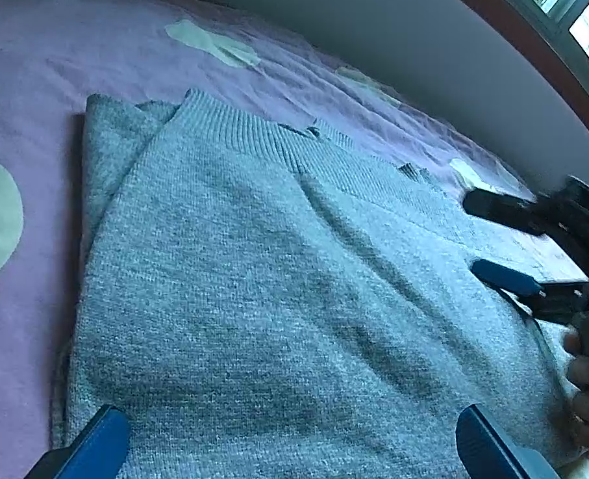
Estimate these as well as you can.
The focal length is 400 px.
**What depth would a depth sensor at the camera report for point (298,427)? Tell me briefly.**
It's roughly 11.6 cm from the lens.

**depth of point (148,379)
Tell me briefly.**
Estimated at 10.4 cm.

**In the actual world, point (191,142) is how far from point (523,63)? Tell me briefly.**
Roughly 78.4 cm in a straight line.

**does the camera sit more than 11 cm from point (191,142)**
yes

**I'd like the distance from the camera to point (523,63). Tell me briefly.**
Estimated at 68.2 cm.

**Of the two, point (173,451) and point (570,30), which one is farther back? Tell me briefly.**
Point (570,30) sits farther back.

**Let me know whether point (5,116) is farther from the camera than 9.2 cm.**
yes

